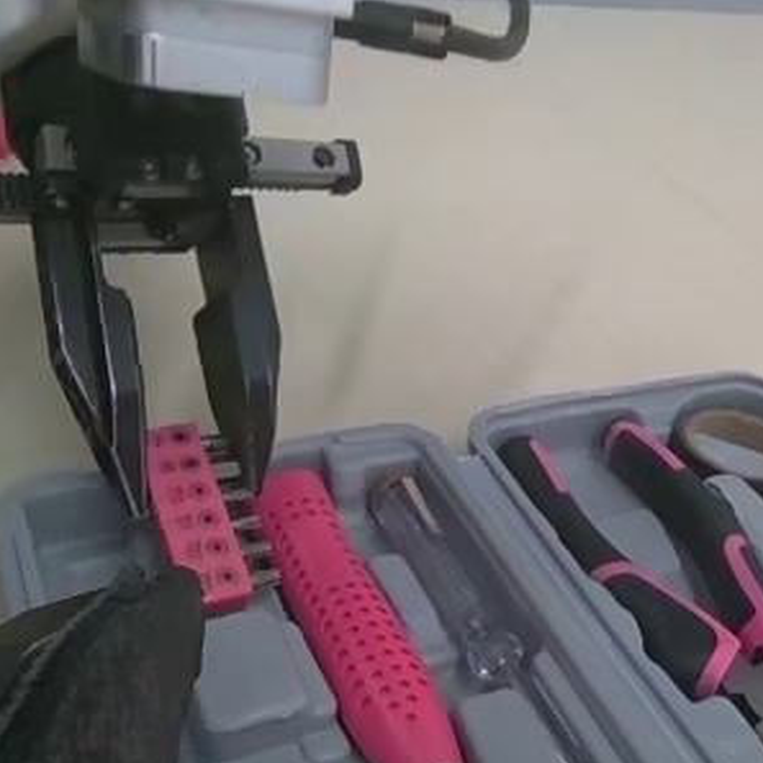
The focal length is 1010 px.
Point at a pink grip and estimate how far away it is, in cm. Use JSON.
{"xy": [394, 712], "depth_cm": 21.3}
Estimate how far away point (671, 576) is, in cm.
27.5
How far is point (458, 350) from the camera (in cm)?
37.0
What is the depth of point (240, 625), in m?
0.23
